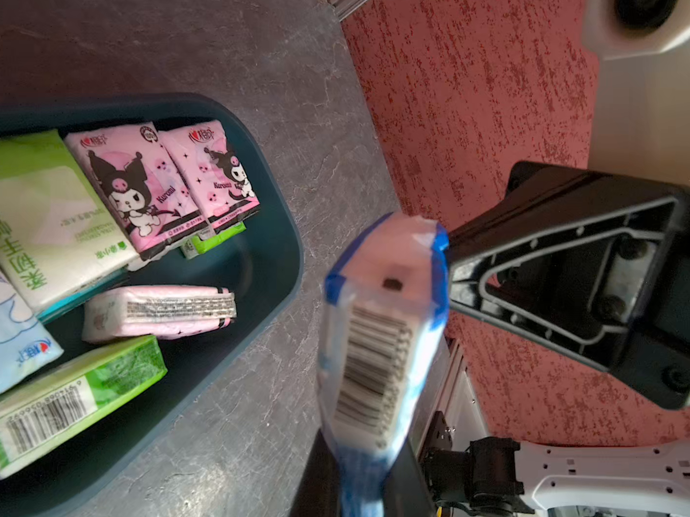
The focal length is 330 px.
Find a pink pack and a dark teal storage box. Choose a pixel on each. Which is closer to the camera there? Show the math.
Pink pack: at (123, 158), depth ≈ 19.4 cm
Dark teal storage box: at (57, 485), depth ≈ 14.7 cm
Comparison: 14.7 < 19.4
Closer to the camera: dark teal storage box
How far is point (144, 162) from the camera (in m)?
0.20
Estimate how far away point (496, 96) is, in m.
0.61
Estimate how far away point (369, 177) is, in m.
0.60
